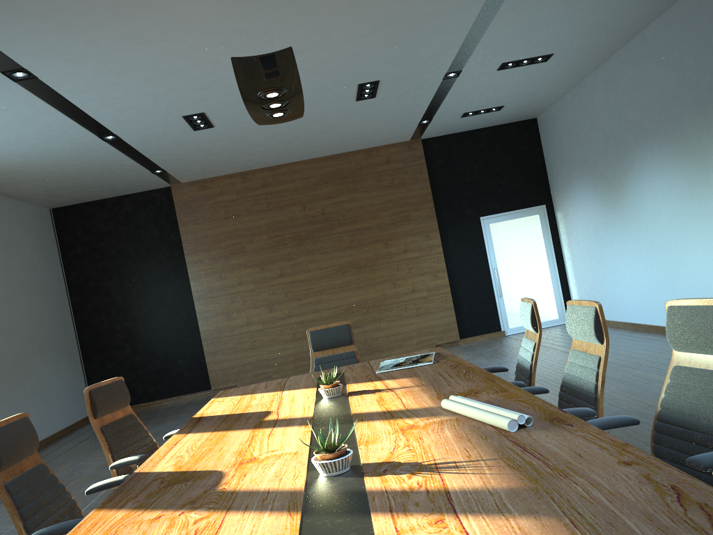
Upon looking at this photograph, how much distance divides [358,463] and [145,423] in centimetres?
769

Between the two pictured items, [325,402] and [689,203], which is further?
[689,203]

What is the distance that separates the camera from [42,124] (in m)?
6.51

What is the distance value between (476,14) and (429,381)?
4004 millimetres

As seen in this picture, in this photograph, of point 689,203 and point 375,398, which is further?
point 689,203

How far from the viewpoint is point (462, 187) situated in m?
11.0

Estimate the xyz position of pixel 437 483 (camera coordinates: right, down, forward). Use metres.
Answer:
(0.24, 0.55, 1.82)

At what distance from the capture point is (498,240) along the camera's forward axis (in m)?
11.0

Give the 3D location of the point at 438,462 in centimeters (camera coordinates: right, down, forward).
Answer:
(27, 54, 202)

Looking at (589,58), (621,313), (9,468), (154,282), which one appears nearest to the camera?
(9,468)

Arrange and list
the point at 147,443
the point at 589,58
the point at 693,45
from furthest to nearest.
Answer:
the point at 589,58 → the point at 693,45 → the point at 147,443

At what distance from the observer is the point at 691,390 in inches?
91.3

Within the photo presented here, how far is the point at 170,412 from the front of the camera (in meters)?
9.77

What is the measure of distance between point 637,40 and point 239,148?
17.9ft

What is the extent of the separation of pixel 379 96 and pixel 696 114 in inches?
143

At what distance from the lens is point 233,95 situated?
22.3ft

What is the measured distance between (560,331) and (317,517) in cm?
919

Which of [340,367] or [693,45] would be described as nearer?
[340,367]

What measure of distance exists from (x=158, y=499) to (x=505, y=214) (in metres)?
9.63

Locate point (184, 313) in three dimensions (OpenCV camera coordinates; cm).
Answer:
(-301, 31, 1076)

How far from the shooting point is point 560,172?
10466 mm

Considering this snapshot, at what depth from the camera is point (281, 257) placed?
10728 millimetres

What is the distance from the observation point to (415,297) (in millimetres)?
10842
